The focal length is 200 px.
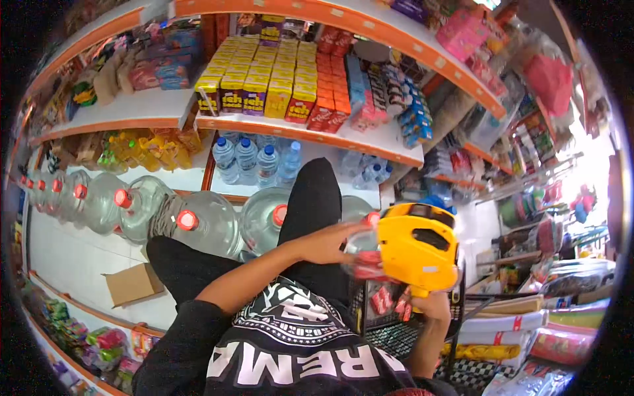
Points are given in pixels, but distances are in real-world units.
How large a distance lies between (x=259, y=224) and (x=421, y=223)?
57.9 centimetres

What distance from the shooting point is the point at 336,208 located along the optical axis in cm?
53.3

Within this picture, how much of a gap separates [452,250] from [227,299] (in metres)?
0.364

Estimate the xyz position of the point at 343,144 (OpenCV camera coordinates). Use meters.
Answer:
(0.097, -0.191, 0.658)

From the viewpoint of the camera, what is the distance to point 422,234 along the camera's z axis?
0.251 meters

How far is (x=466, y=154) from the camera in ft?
3.299

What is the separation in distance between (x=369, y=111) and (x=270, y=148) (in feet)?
1.169

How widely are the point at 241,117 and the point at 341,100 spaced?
32.2 cm

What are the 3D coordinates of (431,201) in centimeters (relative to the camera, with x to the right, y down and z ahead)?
(74.5, 0.2, 114.2)

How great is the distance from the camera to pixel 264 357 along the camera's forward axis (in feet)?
0.577

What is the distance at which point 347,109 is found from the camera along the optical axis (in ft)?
1.756

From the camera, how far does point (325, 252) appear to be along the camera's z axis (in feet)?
1.139

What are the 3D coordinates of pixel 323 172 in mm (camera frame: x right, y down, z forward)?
(23, -76, 536)

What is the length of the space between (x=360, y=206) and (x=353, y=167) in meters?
0.235

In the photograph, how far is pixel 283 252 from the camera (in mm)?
341

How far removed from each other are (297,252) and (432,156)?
3.055 feet

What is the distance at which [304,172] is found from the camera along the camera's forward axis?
20.98 inches

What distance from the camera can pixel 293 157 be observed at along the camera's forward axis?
755mm
